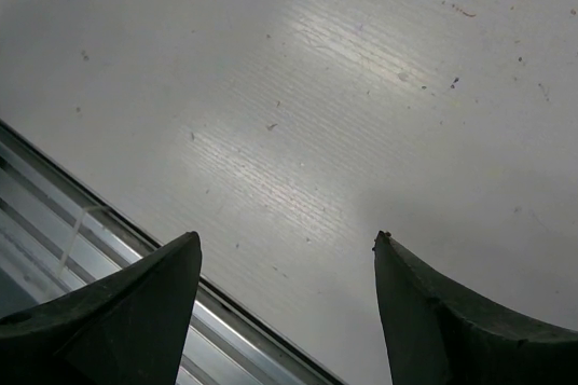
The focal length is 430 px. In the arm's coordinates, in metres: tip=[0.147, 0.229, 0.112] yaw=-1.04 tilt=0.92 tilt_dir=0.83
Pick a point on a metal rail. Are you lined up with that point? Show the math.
Metal rail: pixel (109, 259)
Where the gripper would land if it went straight down: (359, 221)
Offset right in the picture ≈ -0.184 m
Offset up in the picture ≈ -0.033 m
Picture right, in the arm's axes = (cos(yaw), sin(yaw)) = (cos(-1.04), sin(-1.04)) = (0.506, -0.862)
Picture up, in the arm's axes = (-sin(yaw), cos(yaw)) = (0.862, 0.506)
Move = offset right × picture right + offset up × picture up = -0.184 × (0.506, -0.862) + (-0.033) × (0.862, 0.506) = (-0.122, 0.142) m
Goal = tip + move = (0.147, 0.229) + (-0.122, 0.142) = (0.025, 0.371) m
Distance to move = √((-0.122)² + 0.142²) = 0.187 m
Lined up (within 0.02 m)? 0.187 ≥ 0.02, so no
